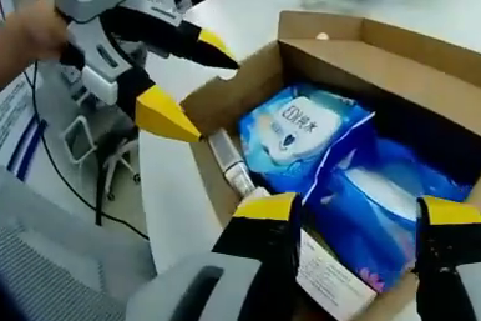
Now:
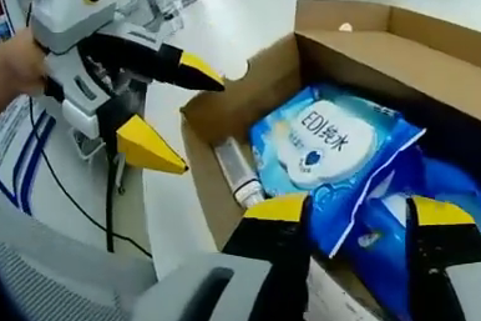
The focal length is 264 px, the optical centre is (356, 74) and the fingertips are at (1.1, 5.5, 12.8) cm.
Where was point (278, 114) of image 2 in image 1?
[263, 109]
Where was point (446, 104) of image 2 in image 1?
[402, 97]
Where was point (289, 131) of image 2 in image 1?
[272, 122]
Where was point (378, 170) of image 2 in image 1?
[336, 142]
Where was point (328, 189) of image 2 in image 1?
[300, 163]
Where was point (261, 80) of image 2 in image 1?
[249, 81]
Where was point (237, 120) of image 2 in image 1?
[227, 114]
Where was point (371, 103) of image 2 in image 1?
[338, 96]
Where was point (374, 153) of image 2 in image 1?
[336, 131]
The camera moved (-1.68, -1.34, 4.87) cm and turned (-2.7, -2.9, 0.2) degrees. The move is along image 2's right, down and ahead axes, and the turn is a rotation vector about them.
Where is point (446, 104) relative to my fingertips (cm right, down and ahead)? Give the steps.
Same point in image 1: (402, 97)
Lens distortion: too large to triangulate
Depth by eye ≈ 15.2 cm
Right of the camera ≈ 5.4 cm
Down from the camera ≈ 1.8 cm
From the fingertips = (right, down, depth) − fingertips = (5.4, 1.8, 15.2) − (1.1, 5.5, 12.8) = (4.3, -3.7, 2.4) cm
Between the fingers? no
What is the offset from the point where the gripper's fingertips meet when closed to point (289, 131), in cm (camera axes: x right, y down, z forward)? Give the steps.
Same point in image 1: (272, 122)
Lens distortion: small
With the camera's turn undone = (272, 122) rotated by (2.7, 2.9, -0.2) degrees = (287, 109)
Parallax in y = 109 − 131 = -22 px
Pixels from centre = 109 − 74 = 35 px
Depth = (focal length × move down − pixels from centre × move ahead) ÷ parallax = (264 × (-1.34) − 35 × 4.87) ÷ (-22) = (-353.76 − 170.45) ÷ (-22) = -524.21 ÷ (-22) = 23.8 cm
Right of the camera ≈ -6.3 cm
Down from the camera ≈ 5.4 cm
From the fingertips = (right, down, depth) − fingertips = (-6.3, 5.4, 23.8) − (1.1, 5.5, 12.8) = (-7.4, -0.1, 11.0) cm
Between the fingers? no
